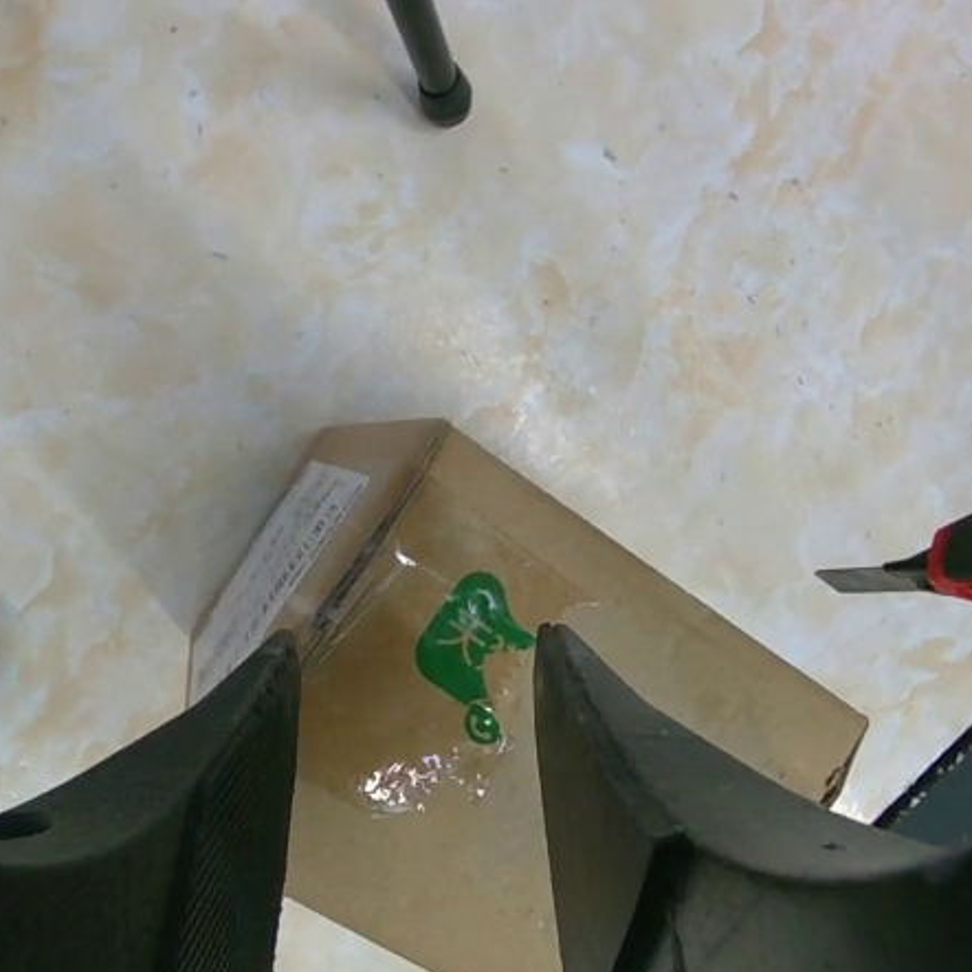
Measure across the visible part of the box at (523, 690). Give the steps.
Real span ≈ 9.0 cm
Edges: (354, 930), (622, 551)
Span in the image = √((622 - 354)² + (930 - 551)²) = 464 px
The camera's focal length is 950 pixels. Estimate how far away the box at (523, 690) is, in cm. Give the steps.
Depth = focal length × real span / span in the image = 950 × 9.0 / 464 = 18.4 cm
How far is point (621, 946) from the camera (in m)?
0.084
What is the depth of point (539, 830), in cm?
18.9
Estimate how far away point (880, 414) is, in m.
0.409
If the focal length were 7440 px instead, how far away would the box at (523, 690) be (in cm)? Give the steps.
Depth = focal length × real span / span in the image = 7440 × 9.0 / 464 = 144.3 cm
